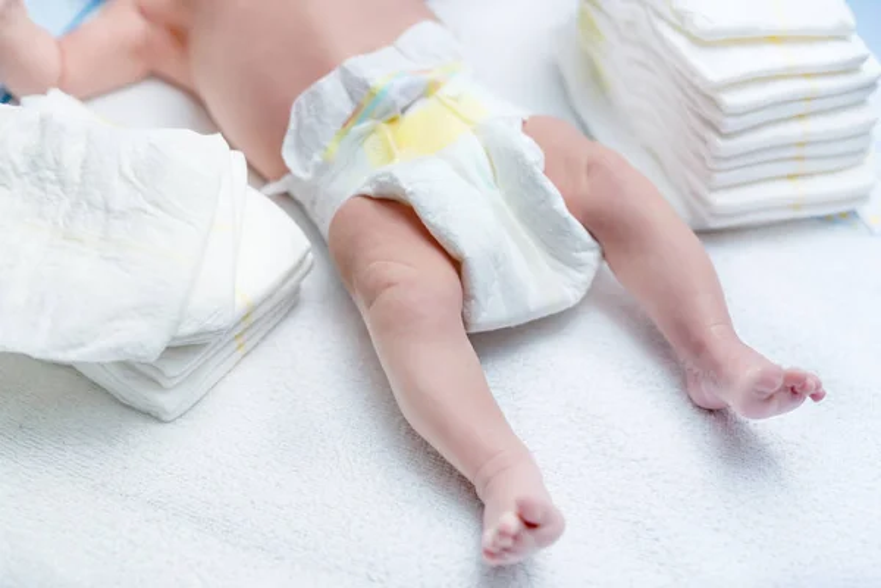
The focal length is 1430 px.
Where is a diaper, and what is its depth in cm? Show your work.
Location: (442, 175)
Edges: (328, 75), (583, 293)
Apparent size = sqrt((583 - 328)^2 + (293 - 75)^2) = 335 px
Actual size ≈ 17.0 cm
Depth = focal length * actual size / apparent size = 1430 * 17.0 / 335 = 72.6 cm
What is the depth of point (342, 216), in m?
0.721
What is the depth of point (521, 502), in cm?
60.4
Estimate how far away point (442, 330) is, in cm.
66.7
